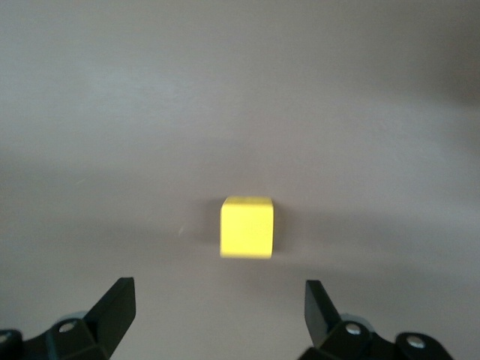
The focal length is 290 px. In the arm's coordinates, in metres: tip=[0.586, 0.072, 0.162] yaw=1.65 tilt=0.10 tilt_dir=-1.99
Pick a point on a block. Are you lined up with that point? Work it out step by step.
Block: at (245, 217)
Where the gripper would land: (239, 236)
Offset right in the picture ≈ 0.006 m
Offset up in the picture ≈ 0.018 m
Picture right, in the arm's axes = (cos(yaw), sin(yaw)) = (cos(1.65), sin(1.65)) = (-0.079, 0.997)
Picture up, in the arm's axes = (-sin(yaw), cos(yaw)) = (-0.997, -0.079)
Move = offset right × picture right + offset up × picture up = 0.006 × (-0.079, 0.997) + 0.018 × (-0.997, -0.079) = (-0.018, 0.005) m
Goal = tip + move = (0.586, 0.072) + (-0.018, 0.005) = (0.568, 0.077) m
Length of the move = √((-0.018)² + 0.005²) = 0.019 m
Lined up (within 0.02 m)? 0.019 < 0.02, so yes
